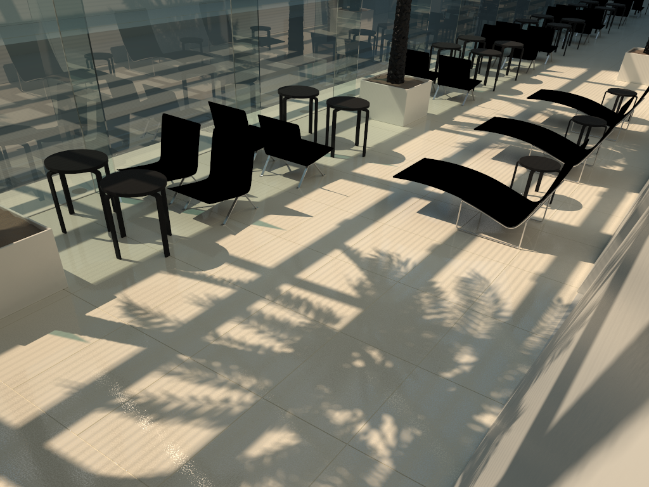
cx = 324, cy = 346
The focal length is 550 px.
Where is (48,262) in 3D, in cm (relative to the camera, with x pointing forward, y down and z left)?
(531, -81, 265)

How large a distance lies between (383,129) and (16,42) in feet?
20.1

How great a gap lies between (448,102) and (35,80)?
331 inches

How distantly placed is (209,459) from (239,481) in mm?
303

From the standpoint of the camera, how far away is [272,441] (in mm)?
4110

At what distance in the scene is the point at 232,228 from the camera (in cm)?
678

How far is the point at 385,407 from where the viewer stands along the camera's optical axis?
4.44 metres

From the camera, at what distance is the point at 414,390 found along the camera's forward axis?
4.61m

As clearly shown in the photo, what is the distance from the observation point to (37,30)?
6.05 metres

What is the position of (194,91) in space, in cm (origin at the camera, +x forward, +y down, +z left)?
(815, -375, 191)

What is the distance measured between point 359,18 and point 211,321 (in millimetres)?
7576

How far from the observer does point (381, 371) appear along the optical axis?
15.7ft

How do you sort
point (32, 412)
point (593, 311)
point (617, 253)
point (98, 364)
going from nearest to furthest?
point (593, 311) → point (617, 253) → point (32, 412) → point (98, 364)

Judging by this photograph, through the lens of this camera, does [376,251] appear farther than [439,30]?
No

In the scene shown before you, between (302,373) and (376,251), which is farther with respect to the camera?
(376,251)

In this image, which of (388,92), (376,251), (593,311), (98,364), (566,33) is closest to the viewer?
(593,311)

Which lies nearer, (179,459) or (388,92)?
(179,459)

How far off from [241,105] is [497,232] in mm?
4681

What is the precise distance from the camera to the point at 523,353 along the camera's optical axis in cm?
507

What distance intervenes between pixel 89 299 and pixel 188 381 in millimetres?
1652

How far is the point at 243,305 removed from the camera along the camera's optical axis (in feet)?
18.0

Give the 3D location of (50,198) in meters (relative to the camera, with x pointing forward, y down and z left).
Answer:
(6.92, -1.86, 3.43)

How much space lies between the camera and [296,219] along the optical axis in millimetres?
7061
